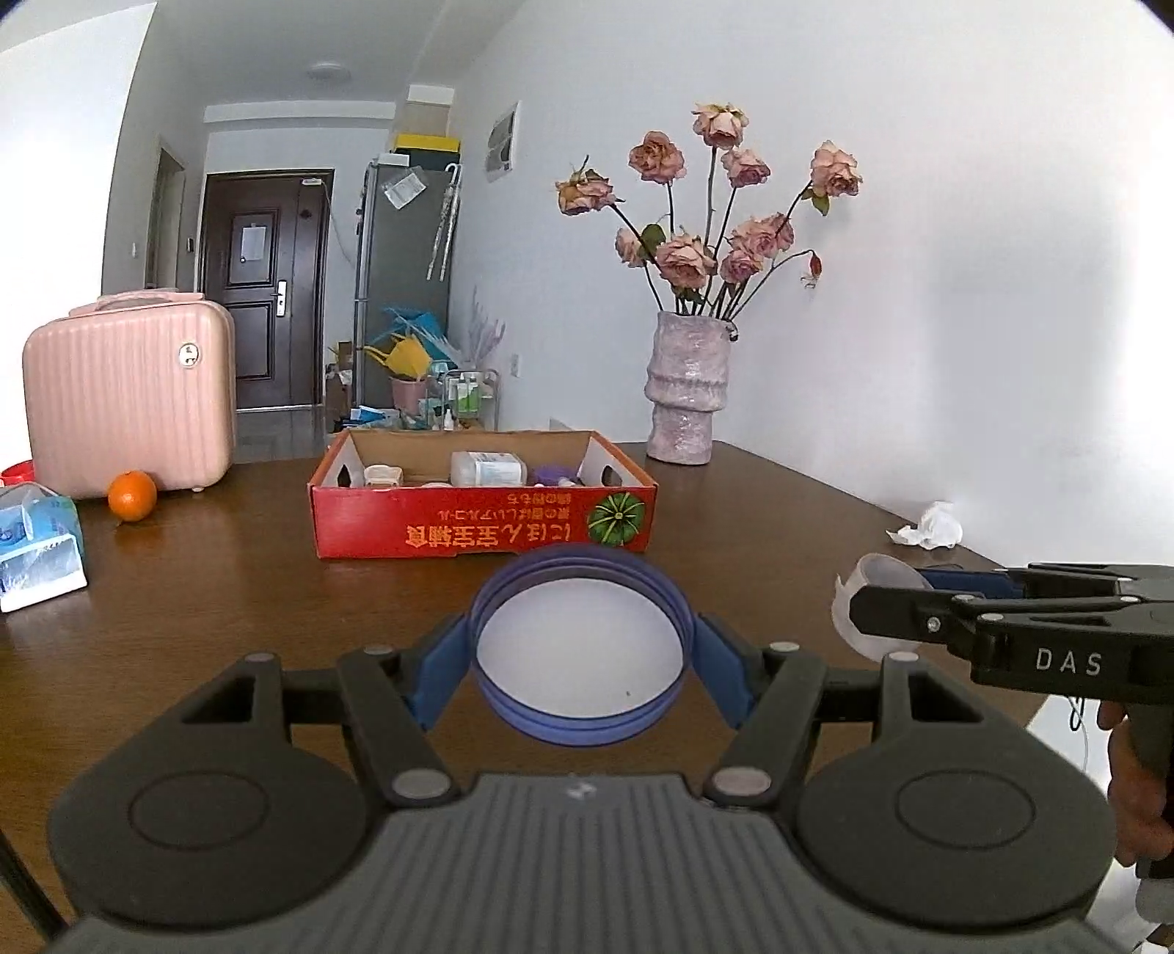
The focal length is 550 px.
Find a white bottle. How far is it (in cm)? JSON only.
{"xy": [489, 468], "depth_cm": 64.4}
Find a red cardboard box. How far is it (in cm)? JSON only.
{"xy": [470, 525], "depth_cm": 49.6}
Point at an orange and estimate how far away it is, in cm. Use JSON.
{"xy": [133, 496], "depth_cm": 45.8}
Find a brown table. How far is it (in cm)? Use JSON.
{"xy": [221, 588], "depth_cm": 39.2}
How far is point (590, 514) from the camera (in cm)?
52.4
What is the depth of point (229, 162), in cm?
334.4
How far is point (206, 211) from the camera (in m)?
3.431
